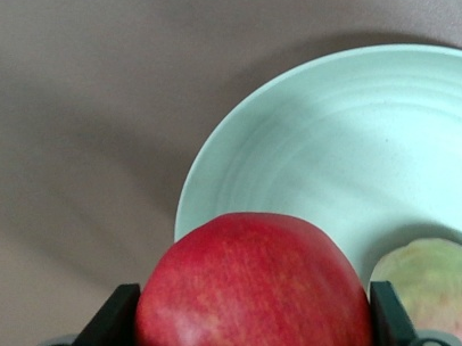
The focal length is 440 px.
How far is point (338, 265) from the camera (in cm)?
14.0
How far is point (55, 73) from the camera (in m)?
0.249
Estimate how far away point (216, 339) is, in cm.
11.5
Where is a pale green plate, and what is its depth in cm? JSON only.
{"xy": [389, 145], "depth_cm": 21.9}
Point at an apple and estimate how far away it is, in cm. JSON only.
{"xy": [253, 315], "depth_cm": 11.8}
